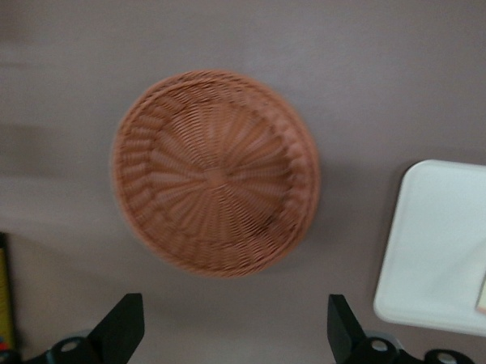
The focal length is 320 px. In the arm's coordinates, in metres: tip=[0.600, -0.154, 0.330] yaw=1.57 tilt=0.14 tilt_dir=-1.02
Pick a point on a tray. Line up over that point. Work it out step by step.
Tray: pixel (441, 243)
Spot straight below the gripper: (276, 183)
Offset right in the picture ≈ 0.250 m
Offset up in the picture ≈ -0.092 m
Picture right, in the arm's axes = (cos(yaw), sin(yaw)) = (cos(1.57), sin(1.57)) = (0.001, 1.000)
Picture up, in the arm's axes = (-sin(yaw), cos(yaw)) = (-1.000, 0.001)
Move = offset right × picture right + offset up × picture up = 0.250 × (0.001, 1.000) + (-0.092) × (-1.000, 0.001) = (0.092, 0.250) m
Target = tip + move = (0.600, -0.154) + (0.092, 0.250) = (0.692, 0.096) m
Distance to move = √(0.092² + 0.250²) = 0.266 m
Lined up to begin with (within 0.02 m)? 0.266 ≥ 0.02, so no
